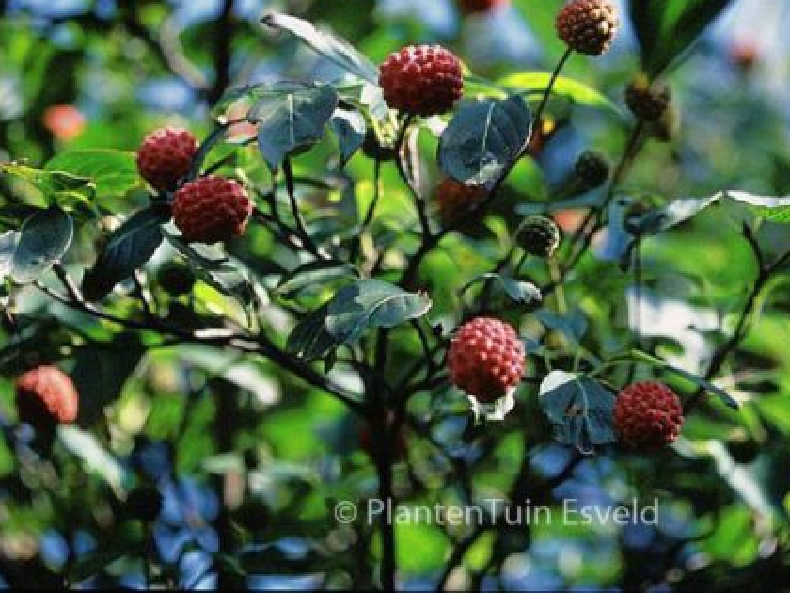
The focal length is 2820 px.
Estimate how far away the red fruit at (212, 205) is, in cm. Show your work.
Edges: (171, 208), (253, 208)
Real span ≈ 2.3 cm
Apparent span = 253 − 171 = 82 px
Depth = focal length × real span ÷ apparent span = 2820 × 2.3 ÷ 82 = 79.1 cm
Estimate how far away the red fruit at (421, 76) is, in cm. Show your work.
Edges: (378, 80), (464, 80)
Real span ≈ 2.4 cm
Apparent span = 464 − 378 = 86 px
Depth = focal length × real span ÷ apparent span = 2820 × 2.4 ÷ 86 = 78.7 cm
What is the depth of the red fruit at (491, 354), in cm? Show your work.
Edges: (486, 316), (486, 403)
Real span ≈ 2.4 cm
Apparent span = 403 − 316 = 87 px
Depth = focal length × real span ÷ apparent span = 2820 × 2.4 ÷ 87 = 77.8 cm
